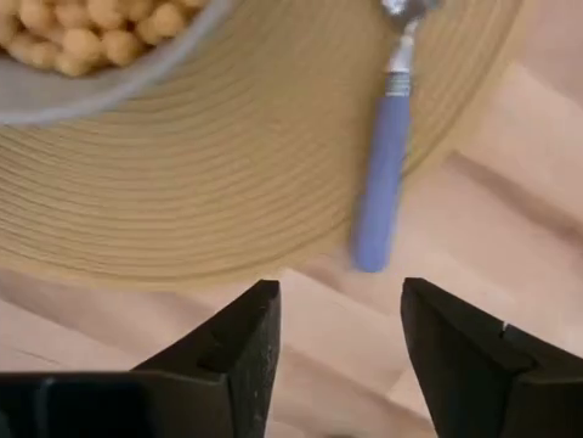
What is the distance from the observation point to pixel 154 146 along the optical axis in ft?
0.60

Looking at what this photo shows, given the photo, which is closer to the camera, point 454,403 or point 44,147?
point 454,403

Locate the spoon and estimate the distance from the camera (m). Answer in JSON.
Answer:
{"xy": [385, 158], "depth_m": 0.177}

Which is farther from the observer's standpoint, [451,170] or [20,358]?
[20,358]

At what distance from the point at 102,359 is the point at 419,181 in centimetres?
19.5

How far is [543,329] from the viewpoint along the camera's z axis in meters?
0.21

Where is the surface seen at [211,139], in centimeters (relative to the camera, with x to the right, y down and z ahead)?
(-3.6, -3.6, 18.1)

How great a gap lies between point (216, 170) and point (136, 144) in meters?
0.04

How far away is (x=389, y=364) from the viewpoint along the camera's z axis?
0.721 ft

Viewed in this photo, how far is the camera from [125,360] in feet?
0.72

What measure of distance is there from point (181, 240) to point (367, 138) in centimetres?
10.3

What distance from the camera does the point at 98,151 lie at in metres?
0.18

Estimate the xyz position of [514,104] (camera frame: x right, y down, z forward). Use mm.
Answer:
(103, -53, 176)

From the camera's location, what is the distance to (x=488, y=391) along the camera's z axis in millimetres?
65

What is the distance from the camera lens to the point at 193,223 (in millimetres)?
194

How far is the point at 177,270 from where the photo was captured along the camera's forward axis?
0.20 m

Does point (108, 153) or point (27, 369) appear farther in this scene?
point (27, 369)

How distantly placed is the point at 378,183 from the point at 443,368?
0.11 metres
